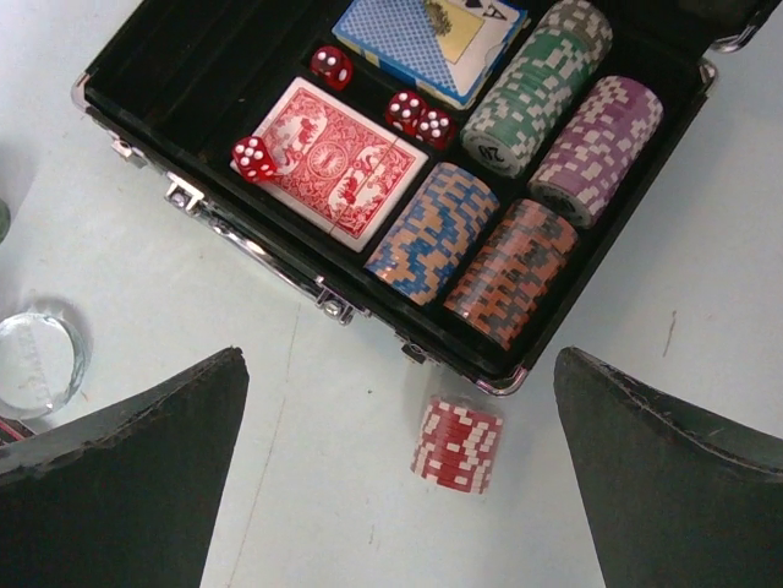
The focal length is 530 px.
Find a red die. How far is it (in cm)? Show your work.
Pixel: (332, 64)
Opposite edges: (316, 51), (349, 80)
Apparent span = sqrt((349 - 316)**2 + (80 - 51)**2) = 44 px
Physical span ~ 2.4 cm
Distance from the camera = focal length * physical span / apparent span = 530 * 2.4 / 44 = 28.9 cm
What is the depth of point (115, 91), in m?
0.30
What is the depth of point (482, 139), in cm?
27.0
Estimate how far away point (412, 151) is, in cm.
28.4
